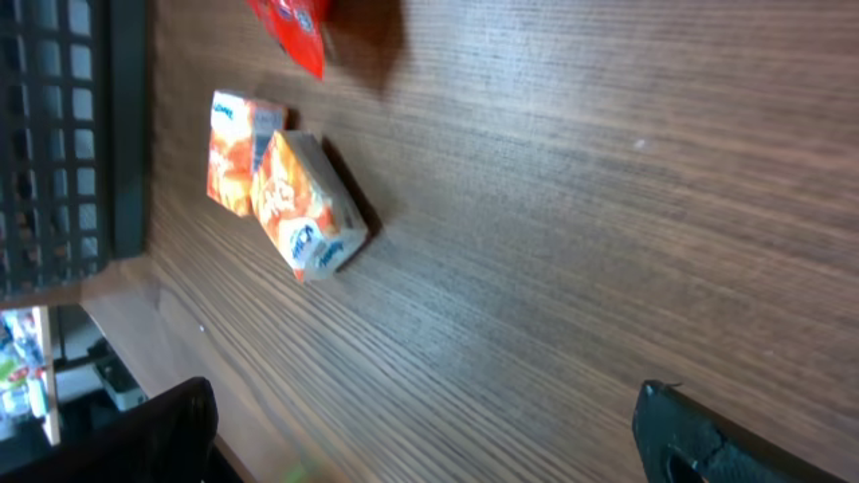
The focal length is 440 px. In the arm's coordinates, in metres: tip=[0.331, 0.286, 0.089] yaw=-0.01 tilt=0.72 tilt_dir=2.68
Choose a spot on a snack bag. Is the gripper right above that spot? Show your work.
Snack bag: at (305, 209)
Spot straight below the gripper: (580, 303)
Offset right in the image ≈ -0.135 m
Offset up in the image ≈ 0.032 m
Image right, in the arm's axes = (cos(yaw), sin(yaw)) = (cos(-0.01), sin(-0.01)) = (1.000, -0.010)
Image up, in the arm's axes = (-sin(yaw), cos(yaw)) = (0.010, 1.000)
Move = offset right × image right + offset up × image up = -0.135 × (1.000, -0.010) + 0.032 × (0.010, 1.000) = (-0.135, 0.033) m
Goal = tip + move = (0.331, 0.286) + (-0.135, 0.033) = (0.196, 0.319) m
Length of the move = √((-0.135)² + 0.033²) = 0.139 m
Lined up (within 0.02 m)? 0.139 ≥ 0.02, so no
